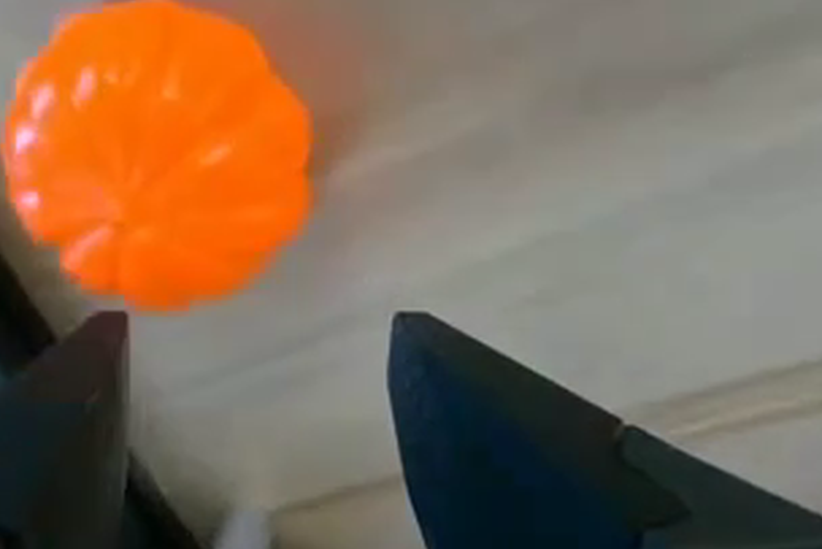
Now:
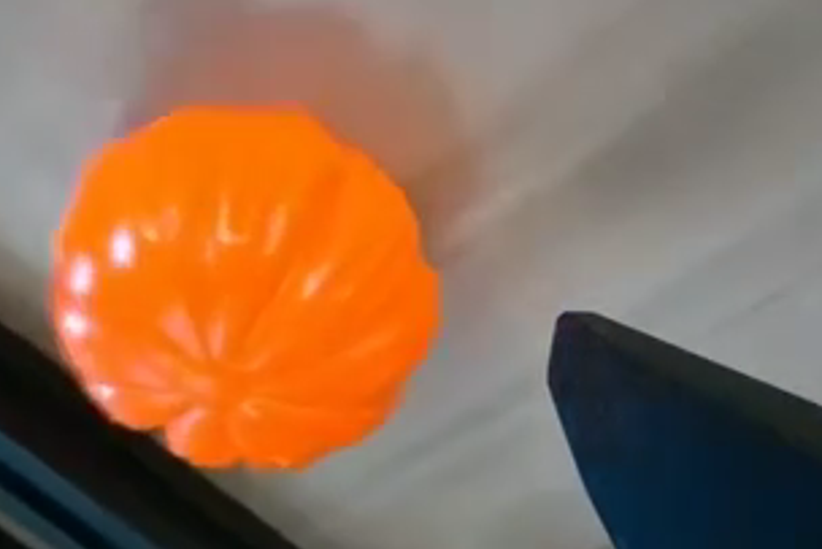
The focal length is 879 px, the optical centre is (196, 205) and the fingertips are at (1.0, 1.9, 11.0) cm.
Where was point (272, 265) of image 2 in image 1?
[196, 129]
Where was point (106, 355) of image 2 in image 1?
[43, 166]
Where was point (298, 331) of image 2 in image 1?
[199, 185]
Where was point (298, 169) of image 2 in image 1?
[235, 65]
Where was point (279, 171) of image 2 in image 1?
[220, 63]
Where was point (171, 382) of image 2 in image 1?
[90, 200]
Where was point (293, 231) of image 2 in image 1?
[218, 109]
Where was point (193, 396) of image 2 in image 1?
[103, 216]
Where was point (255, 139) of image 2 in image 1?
[210, 35]
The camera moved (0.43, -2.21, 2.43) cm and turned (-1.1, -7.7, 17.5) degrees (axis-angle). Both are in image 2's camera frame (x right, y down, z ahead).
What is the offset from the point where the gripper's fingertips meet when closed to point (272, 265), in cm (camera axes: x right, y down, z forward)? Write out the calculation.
In image 1: (196, 129)
Lens distortion: small
Without the rotation = (196, 129) rotated by (1.1, 7.7, -17.5) degrees = (287, 97)
Parallax in y = 97 - 265 = -168 px
Pixels from centre = 97 - 205 = -108 px
Depth = (focal length × move down - pixels from centre × move ahead) / parallax = (879 × (-2.21) - (-108) × 2.43) / (-168) = (-1942.59 - (-262.44)) / (-168) = -1680.15 / (-168) = 10.0 cm
Right of the camera = (x - centre x) × depth / focal length = (272 - 196) × 10.0 / 879 = 0.9 cm
Down from the camera = (y - centre y) × depth / focal length = (265 - 205) × 10.0 / 879 = 0.7 cm
Offset = (right, down, depth) - fingertips = (0.9, 0.7, 10.0) - (1.0, 1.9, 11.0) = (-0.1, -1.2, -1.0) cm
If I closed now, would that point be between the fingertips? maybe
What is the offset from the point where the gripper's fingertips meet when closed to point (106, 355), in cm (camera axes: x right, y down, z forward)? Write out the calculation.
In image 1: (43, 166)
Lens distortion: small
Without the rotation = (43, 166) rotated by (1.1, 7.7, -17.5) degrees = (154, 179)
Parallax in y = 179 - 355 = -176 px
Pixels from centre = 179 - 205 = -26 px
Depth = (focal length × move down - pixels from centre × move ahead) / parallax = (879 × (-2.21) - (-26) × 2.43) / (-176) = (-1942.59 - (-63.18)) / (-176) = -1879.41 / (-176) = 10.7 cm
Right of the camera = (x - centre x) × depth / focal length = (106 - 196) × 10.7 / 879 = -1.1 cm
Down from the camera = (y - centre y) × depth / focal length = (355 - 205) × 10.7 / 879 = 1.8 cm
Offset = (right, down, depth) - fingertips = (-1.1, 1.8, 10.7) - (1.0, 1.9, 11.0) = (-2.1, -0.1, -0.3) cm
If I closed now, would that point be between the fingertips? maybe
